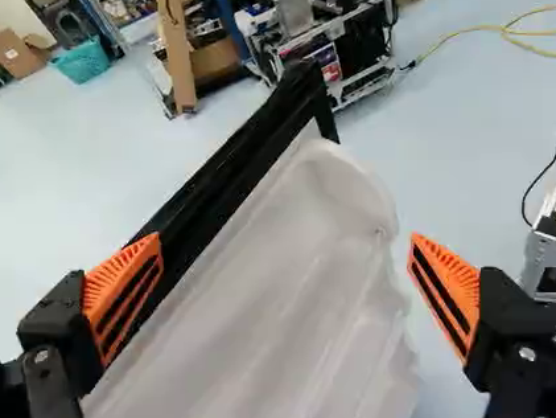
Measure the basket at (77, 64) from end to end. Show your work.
Real size ≈ 48.3 cm
Edges: (63, 72), (103, 52)
Size in pixels = √((103 - 63)² + (72 - 52)²) = 45 px
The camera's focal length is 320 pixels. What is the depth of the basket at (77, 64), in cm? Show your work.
Depth = focal length × real size / size in pixels = 320 × 48.3 / 45 = 343.5 cm
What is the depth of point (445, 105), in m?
1.378
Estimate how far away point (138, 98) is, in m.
2.709
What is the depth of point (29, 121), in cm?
330.6
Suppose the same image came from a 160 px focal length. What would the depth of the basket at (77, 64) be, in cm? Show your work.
Depth = focal length × real size / size in pixels = 160 × 48.3 / 45 = 171.7 cm
